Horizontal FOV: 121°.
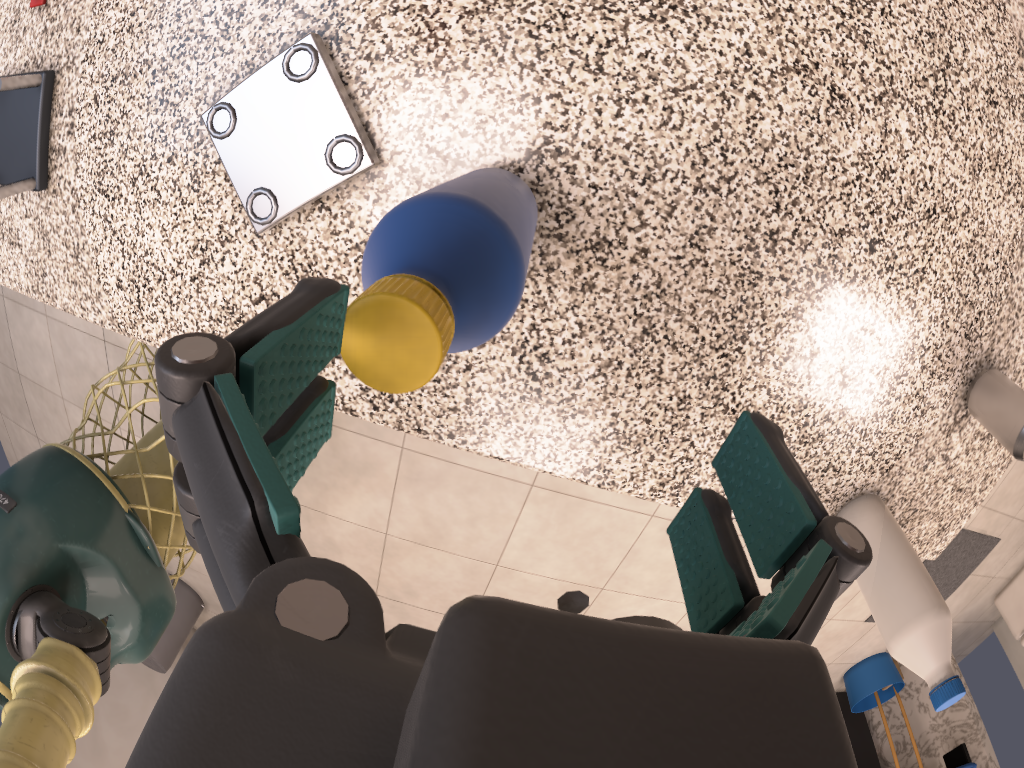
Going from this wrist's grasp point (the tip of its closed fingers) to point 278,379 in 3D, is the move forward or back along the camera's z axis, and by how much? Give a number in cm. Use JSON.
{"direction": "back", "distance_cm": 4.3}

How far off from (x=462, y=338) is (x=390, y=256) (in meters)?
0.043

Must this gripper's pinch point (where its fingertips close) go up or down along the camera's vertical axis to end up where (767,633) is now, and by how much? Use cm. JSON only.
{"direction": "down", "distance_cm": 2.8}

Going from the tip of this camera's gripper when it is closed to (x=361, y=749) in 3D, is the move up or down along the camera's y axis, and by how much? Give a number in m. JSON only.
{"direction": "down", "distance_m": 0.020}

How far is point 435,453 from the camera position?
1.564 m

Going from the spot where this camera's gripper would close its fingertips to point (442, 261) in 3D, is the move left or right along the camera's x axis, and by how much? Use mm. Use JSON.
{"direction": "left", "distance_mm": 30}

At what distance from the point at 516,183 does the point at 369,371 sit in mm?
214

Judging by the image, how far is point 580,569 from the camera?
5.874 ft

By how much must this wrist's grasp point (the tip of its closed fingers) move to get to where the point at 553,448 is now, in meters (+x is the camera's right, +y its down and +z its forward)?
(0.036, 0.052, 0.338)

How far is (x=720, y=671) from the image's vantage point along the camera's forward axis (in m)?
0.026

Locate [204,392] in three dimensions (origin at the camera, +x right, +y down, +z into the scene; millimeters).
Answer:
(-51, 1, 69)

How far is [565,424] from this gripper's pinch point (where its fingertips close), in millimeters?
328

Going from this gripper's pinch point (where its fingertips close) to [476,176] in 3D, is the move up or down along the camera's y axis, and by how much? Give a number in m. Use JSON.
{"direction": "up", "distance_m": 0.133}

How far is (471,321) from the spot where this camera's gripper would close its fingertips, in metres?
0.062

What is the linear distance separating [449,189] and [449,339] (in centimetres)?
8.8

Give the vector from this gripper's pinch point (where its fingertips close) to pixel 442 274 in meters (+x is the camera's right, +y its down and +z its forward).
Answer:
(-0.029, -0.050, 0.030)

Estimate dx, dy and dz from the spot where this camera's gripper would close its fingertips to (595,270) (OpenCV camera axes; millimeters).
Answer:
(63, -104, 249)

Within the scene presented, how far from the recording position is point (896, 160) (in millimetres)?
302

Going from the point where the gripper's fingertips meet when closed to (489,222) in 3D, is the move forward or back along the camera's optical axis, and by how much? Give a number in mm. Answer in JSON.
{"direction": "forward", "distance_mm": 51}

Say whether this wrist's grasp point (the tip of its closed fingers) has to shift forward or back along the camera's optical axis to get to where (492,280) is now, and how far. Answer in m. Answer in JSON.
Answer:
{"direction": "forward", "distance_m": 0.048}
